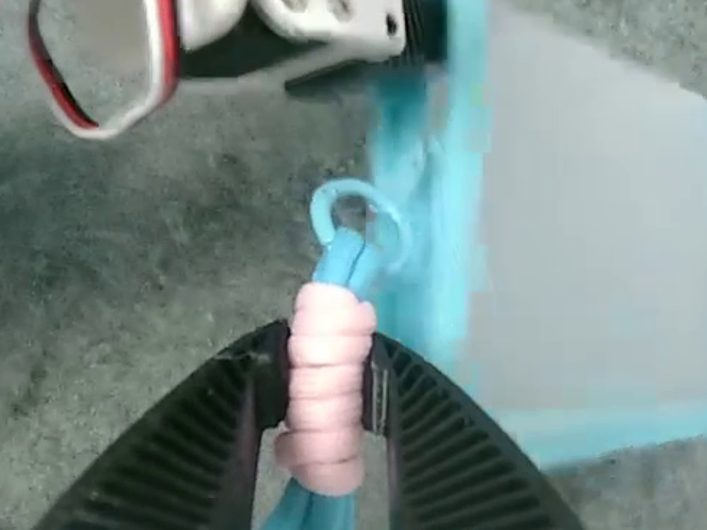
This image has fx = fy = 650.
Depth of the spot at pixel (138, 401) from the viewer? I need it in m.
Roughly 0.244 meters.
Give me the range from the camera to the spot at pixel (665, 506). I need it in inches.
Roughly 11.0 inches.
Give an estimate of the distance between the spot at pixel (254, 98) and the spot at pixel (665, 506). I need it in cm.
Roughly 24.1 centimeters.
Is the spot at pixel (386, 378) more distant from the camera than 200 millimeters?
Nope.
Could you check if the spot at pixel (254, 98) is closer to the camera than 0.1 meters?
Nope.
